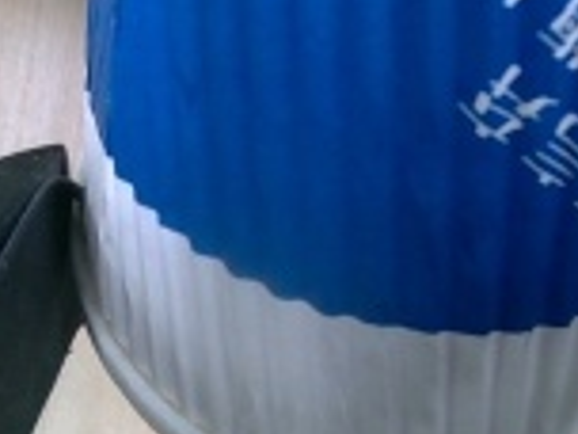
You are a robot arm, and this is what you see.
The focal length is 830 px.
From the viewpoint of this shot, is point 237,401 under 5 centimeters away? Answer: no
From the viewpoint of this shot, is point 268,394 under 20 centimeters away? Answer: yes
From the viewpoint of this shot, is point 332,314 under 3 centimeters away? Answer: no
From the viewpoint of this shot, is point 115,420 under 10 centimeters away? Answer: no
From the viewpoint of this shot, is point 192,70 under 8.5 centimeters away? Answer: yes
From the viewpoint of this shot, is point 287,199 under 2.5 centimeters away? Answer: no
